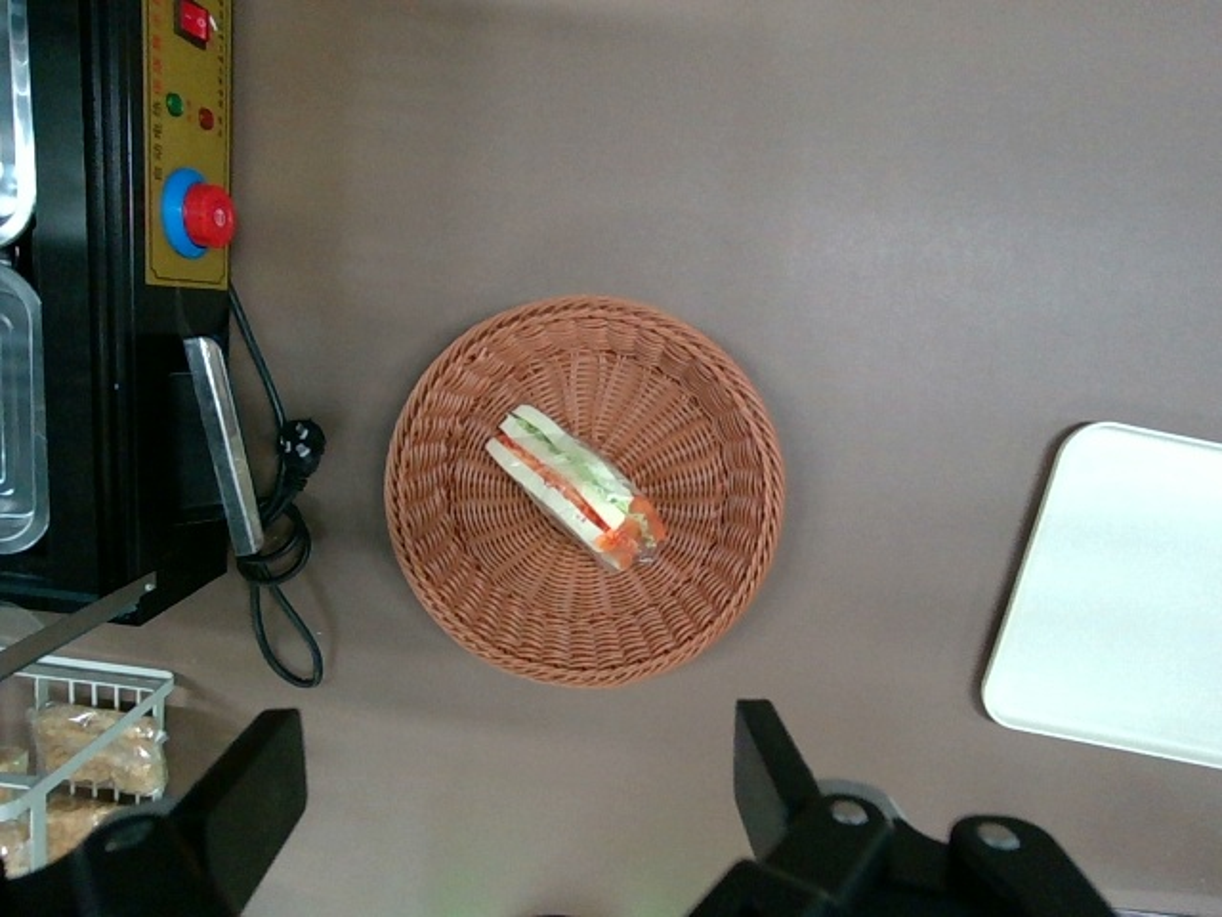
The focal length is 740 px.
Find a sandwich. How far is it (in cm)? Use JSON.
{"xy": [575, 488], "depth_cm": 49.8}
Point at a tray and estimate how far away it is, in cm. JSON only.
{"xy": [1127, 595], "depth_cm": 60.0}
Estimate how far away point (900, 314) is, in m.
0.565
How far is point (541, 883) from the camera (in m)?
0.665
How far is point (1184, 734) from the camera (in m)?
0.623
